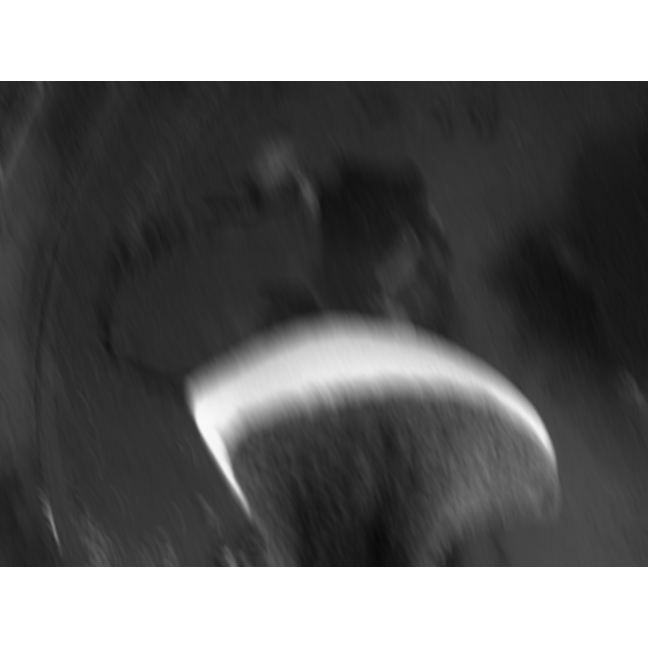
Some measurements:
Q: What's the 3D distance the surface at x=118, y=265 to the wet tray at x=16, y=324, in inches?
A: 1.2
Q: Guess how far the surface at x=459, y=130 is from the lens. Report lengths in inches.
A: 6.3
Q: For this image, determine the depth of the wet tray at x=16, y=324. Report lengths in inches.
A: 6.9
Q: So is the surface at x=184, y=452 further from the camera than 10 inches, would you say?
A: No
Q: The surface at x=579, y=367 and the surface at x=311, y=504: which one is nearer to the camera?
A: surface at x=311, y=504
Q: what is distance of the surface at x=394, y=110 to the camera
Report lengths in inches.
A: 6.3
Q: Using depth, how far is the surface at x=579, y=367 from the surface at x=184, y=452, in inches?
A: 4.4
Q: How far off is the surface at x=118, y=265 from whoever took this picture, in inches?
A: 6.8
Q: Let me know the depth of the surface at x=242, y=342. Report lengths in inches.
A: 6.8
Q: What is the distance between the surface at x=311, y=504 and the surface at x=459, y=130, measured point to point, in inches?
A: 4.4
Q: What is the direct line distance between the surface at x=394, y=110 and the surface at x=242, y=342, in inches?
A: 2.9
